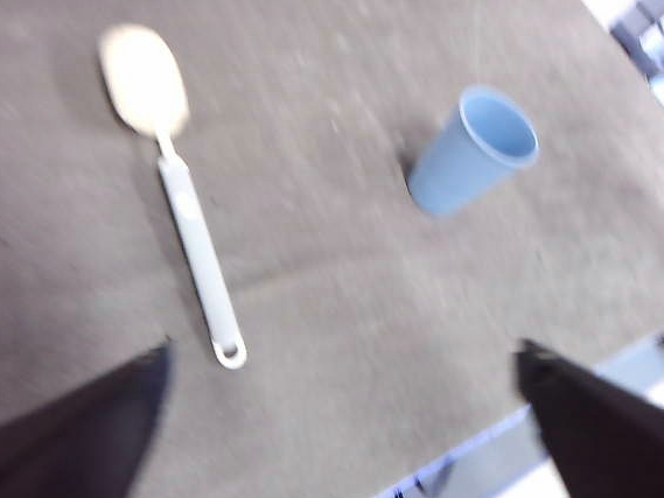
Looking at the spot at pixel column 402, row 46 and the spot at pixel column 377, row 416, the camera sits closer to the spot at pixel column 377, row 416.
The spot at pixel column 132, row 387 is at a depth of 11.1 centimetres.
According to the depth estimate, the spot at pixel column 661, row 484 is 8.3 centimetres from the camera.
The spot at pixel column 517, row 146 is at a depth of 47.4 centimetres.
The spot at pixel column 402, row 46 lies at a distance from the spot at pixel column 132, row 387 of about 60.6 centimetres.
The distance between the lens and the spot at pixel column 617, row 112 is 79.1 centimetres.
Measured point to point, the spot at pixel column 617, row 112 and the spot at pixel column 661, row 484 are 83.8 centimetres apart.
